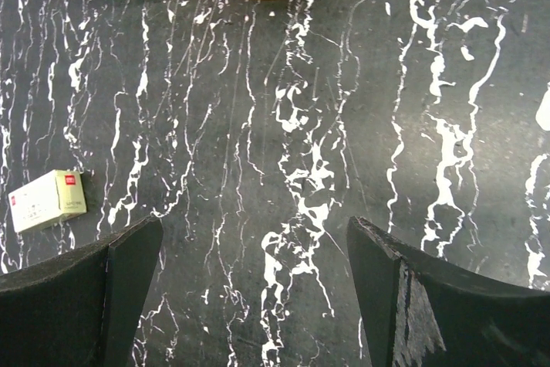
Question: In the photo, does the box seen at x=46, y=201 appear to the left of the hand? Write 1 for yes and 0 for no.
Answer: 1

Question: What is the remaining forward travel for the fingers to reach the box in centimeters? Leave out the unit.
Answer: 16.9

